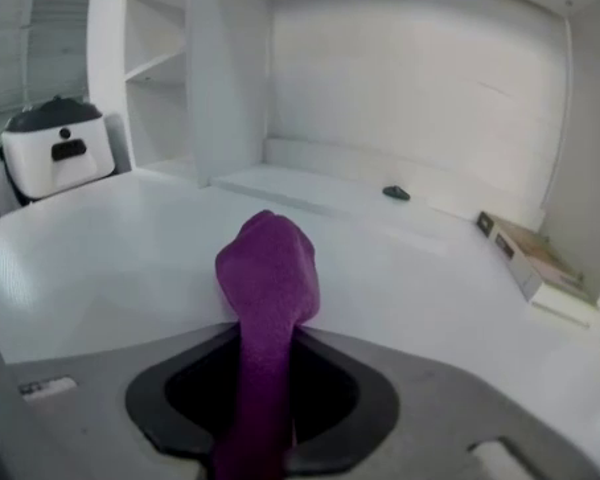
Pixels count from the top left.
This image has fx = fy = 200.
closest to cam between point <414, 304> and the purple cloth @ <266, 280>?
the purple cloth @ <266, 280>
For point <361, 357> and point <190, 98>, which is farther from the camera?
point <190, 98>
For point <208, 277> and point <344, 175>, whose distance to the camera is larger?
point <344, 175>
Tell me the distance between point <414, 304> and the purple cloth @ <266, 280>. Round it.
14 cm
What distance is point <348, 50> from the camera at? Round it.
32 cm
